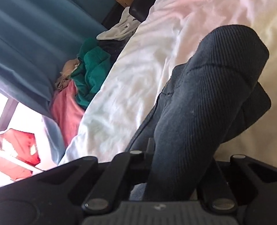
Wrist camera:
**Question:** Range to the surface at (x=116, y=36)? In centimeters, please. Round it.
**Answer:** approx. 112 centimeters

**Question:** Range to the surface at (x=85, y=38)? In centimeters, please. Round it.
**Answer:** approx. 147 centimeters

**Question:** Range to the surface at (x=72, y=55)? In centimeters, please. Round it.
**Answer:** approx. 146 centimeters

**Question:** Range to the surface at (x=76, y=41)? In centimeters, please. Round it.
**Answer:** approx. 145 centimeters

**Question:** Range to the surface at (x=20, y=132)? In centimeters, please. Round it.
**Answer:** approx. 114 centimeters

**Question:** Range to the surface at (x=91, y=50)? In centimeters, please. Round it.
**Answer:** approx. 106 centimeters

